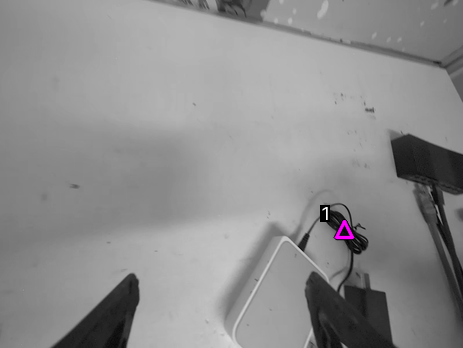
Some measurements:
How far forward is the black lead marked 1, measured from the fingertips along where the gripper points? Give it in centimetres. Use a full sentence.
Measured along the approach axis, the fingertips are short of the black lead marked 1 by 12.6 centimeters.
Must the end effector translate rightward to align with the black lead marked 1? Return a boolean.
True
